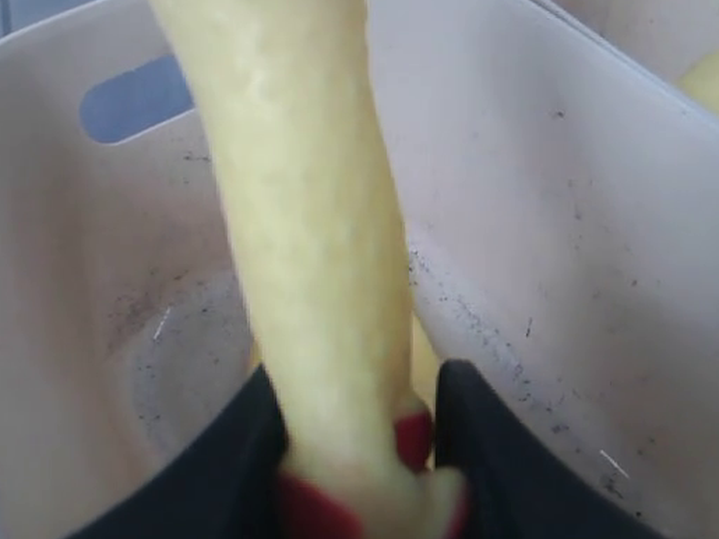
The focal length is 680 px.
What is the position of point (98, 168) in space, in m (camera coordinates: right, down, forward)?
(-0.092, -0.036, 0.241)

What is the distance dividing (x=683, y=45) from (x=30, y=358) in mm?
355

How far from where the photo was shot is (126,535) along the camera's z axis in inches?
2.68

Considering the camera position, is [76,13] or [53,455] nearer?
[53,455]

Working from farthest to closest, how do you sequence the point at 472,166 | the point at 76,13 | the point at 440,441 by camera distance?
1. the point at 472,166
2. the point at 76,13
3. the point at 440,441

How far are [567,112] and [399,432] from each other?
0.152 meters

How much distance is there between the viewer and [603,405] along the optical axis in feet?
0.881

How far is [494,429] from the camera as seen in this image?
0.304 ft

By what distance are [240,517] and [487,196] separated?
0.211 m

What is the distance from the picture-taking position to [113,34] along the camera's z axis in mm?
216

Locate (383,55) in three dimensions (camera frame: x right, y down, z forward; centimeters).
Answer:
(0.9, -8.2, 25.9)

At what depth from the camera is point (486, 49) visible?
22.6 centimetres

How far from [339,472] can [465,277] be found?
0.232 metres

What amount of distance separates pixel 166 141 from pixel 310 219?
0.191 meters

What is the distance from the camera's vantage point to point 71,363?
0.226 metres

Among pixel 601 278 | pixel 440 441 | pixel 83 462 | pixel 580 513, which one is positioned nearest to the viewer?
pixel 580 513

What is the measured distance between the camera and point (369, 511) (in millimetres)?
86

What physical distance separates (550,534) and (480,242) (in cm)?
22.4

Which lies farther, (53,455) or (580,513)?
(53,455)

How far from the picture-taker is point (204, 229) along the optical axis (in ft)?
0.986

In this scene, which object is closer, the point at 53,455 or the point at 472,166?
the point at 53,455

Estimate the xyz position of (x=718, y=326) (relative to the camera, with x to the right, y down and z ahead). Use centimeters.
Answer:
(10.3, 1.6, 20.0)

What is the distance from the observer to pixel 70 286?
0.242 meters
